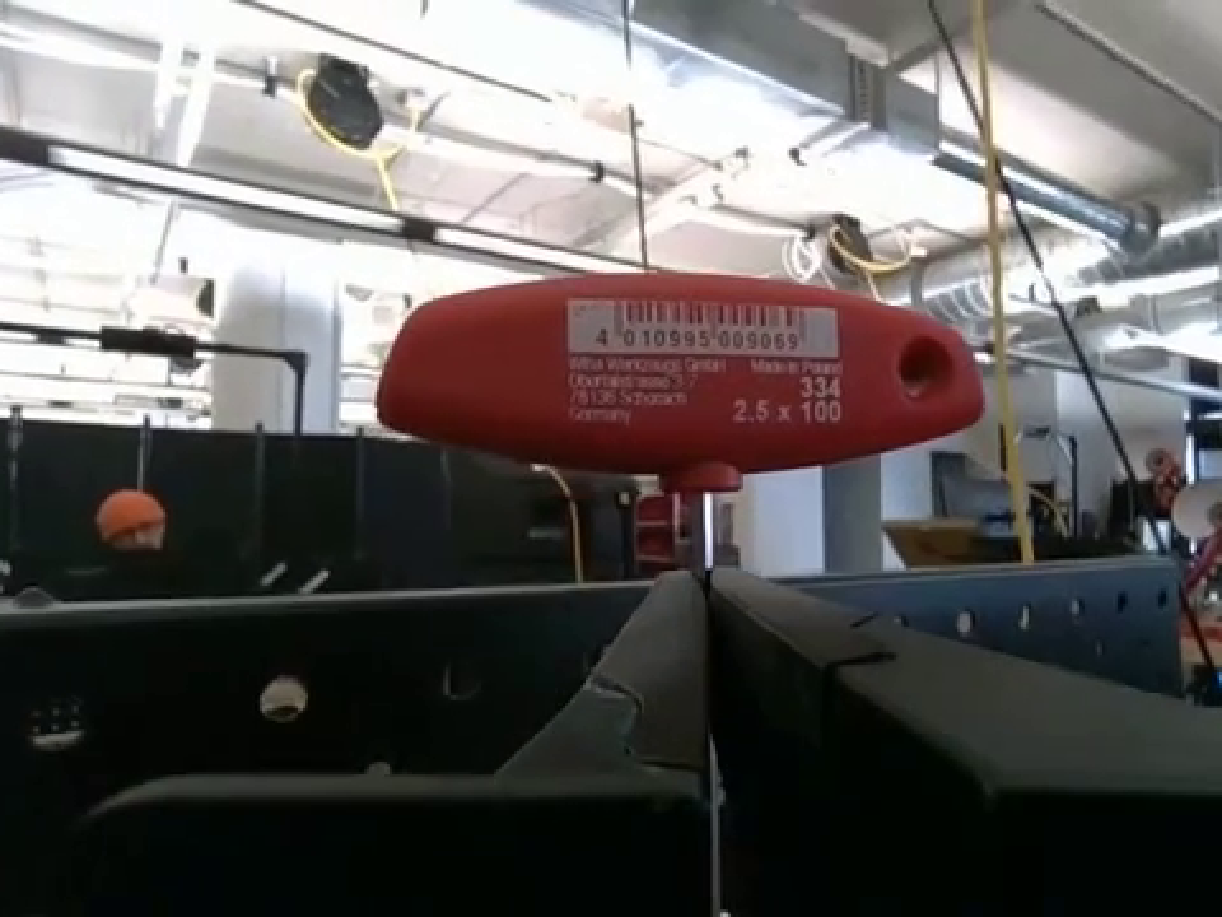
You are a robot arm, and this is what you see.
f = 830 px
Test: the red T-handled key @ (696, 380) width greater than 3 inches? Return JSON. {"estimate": false}
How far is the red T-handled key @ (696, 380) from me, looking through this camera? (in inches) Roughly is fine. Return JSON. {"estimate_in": 4}
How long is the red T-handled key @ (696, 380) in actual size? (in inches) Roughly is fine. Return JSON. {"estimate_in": 3}
